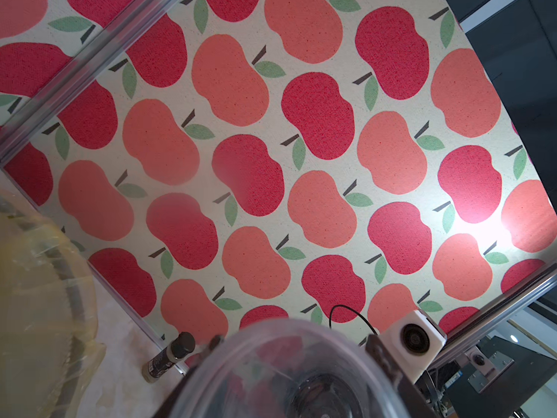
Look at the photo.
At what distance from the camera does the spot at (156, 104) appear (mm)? About 571 millimeters.
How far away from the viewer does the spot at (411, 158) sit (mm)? About 566 millimeters.
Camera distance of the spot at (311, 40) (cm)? About 53.6 centimeters.
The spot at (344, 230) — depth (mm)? About 604 millimeters.
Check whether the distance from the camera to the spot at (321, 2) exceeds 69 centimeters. Nope.
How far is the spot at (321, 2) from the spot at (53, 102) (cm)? About 60.0 centimeters.
